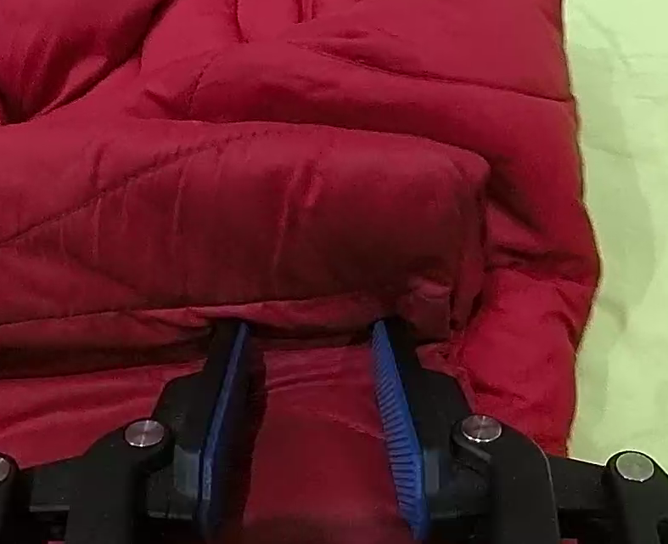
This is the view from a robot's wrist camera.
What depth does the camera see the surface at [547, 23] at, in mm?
121mm, roughly.

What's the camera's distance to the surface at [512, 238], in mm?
The camera is 119mm from the surface at [512, 238].

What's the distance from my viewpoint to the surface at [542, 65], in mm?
I'd estimate 114mm.

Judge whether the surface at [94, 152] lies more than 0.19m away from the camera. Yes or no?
no

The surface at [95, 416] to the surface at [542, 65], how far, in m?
Best guess: 0.139m.

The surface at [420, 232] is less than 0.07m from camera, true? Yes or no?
no

